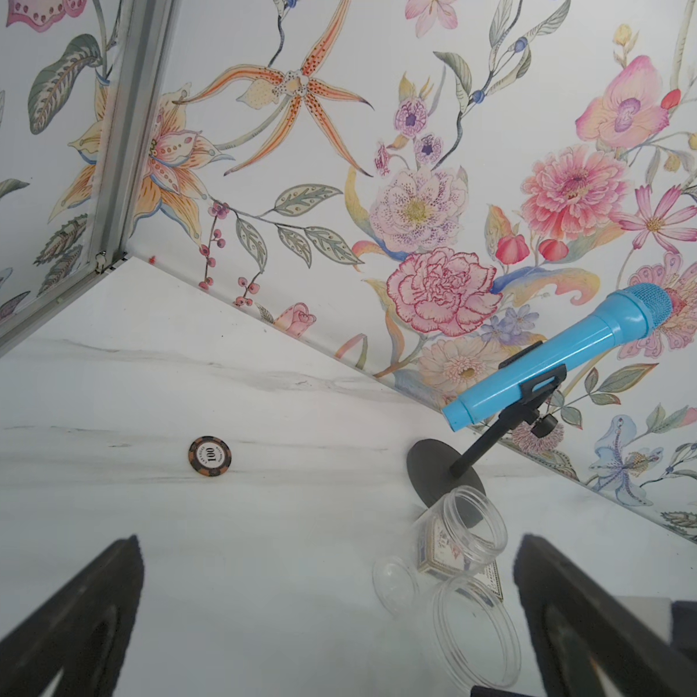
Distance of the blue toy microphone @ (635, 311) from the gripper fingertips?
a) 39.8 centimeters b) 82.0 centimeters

a

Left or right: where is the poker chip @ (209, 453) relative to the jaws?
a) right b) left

b

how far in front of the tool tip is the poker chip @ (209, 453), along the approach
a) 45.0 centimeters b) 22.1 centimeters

b

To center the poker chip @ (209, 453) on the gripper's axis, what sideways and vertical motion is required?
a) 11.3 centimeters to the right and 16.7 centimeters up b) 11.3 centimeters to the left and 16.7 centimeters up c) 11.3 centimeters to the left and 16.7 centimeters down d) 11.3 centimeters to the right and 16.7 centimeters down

c

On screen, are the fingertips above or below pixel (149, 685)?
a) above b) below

a

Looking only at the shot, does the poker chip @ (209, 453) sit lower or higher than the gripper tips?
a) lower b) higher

b

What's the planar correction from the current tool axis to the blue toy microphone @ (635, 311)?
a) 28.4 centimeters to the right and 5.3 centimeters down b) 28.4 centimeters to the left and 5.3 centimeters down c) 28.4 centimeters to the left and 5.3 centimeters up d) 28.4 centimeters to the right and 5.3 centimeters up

a

